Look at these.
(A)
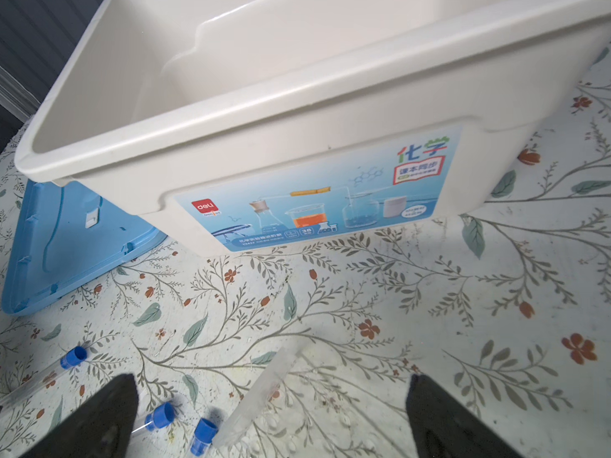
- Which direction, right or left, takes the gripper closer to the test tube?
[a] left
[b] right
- a
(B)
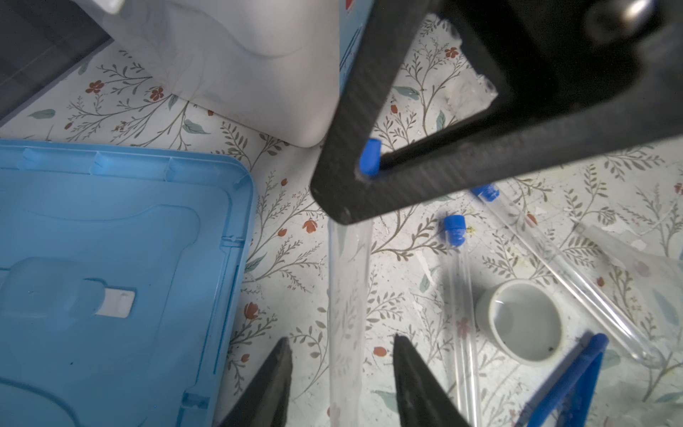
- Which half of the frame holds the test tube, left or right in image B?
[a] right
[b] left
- a
